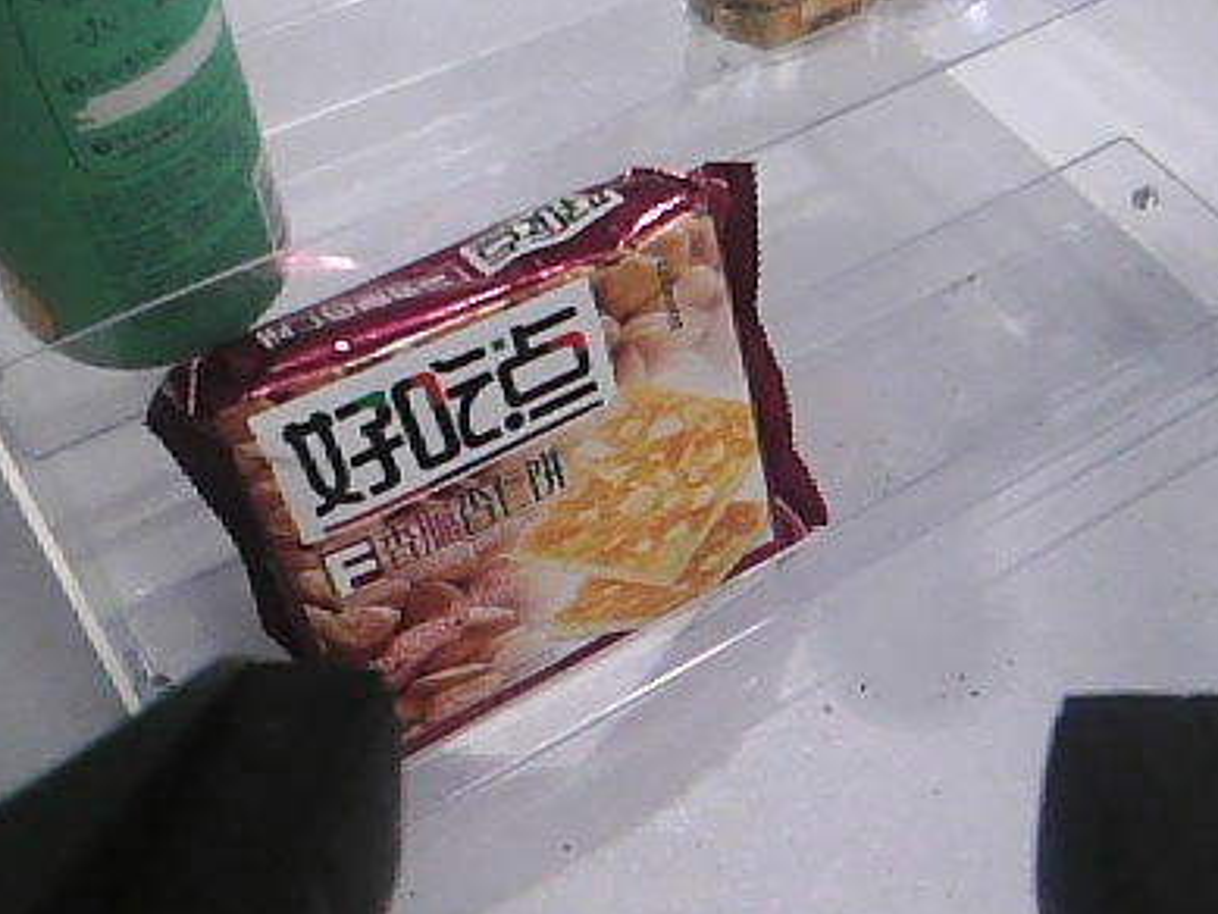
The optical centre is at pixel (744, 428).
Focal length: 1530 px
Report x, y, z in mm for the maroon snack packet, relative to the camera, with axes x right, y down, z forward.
-61, 8, 353
